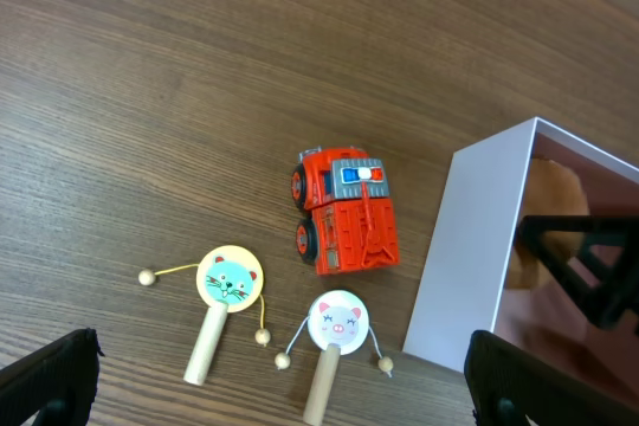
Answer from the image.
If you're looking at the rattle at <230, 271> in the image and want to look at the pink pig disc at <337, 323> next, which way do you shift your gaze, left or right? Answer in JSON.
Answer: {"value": "right"}
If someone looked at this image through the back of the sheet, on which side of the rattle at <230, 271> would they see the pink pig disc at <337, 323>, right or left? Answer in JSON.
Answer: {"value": "left"}
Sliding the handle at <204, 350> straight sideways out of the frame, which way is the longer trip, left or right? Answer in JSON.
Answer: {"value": "right"}
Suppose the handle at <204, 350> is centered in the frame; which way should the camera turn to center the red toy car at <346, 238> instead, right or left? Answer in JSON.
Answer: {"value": "right"}
